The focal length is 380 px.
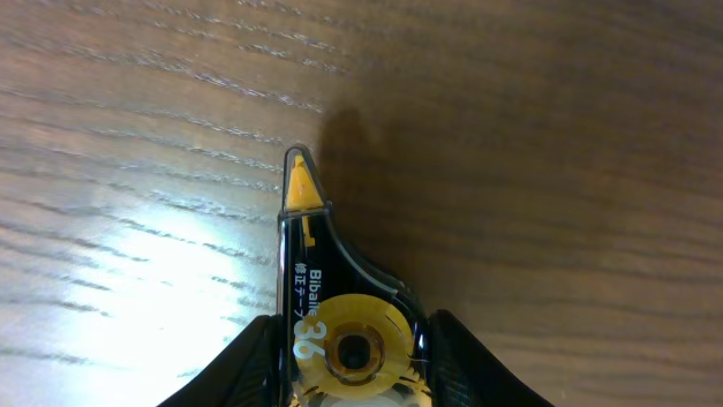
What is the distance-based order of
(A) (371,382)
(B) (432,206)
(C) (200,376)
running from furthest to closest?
(B) (432,206), (A) (371,382), (C) (200,376)

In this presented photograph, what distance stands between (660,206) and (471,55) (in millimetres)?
69

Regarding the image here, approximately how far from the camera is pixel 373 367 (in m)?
0.082

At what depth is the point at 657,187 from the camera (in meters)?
0.103

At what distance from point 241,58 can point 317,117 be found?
23mm

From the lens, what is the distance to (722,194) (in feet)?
0.343

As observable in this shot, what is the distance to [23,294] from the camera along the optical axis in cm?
10.4

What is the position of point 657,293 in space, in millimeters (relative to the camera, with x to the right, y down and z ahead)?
(88, 27, 111)

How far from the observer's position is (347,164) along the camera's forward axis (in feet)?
0.325

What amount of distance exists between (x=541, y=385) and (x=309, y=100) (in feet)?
0.364

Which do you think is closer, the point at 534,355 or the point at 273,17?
the point at 273,17

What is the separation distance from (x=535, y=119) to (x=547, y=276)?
0.148 feet

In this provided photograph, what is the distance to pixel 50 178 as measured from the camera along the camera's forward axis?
0.097m

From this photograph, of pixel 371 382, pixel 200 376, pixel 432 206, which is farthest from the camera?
pixel 432 206

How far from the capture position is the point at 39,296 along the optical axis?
105mm

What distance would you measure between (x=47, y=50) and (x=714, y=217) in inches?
7.17

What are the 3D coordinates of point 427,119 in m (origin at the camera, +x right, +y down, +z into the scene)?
(0.017, -0.022, 0.097)

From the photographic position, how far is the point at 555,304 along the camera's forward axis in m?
0.111

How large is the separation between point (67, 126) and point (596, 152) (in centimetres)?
13.9

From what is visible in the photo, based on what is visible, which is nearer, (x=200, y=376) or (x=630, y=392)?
(x=200, y=376)

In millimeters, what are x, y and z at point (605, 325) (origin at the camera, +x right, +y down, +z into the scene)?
(74, 37, 113)

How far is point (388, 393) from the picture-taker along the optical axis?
0.083 m

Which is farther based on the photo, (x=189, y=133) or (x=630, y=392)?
(x=630, y=392)
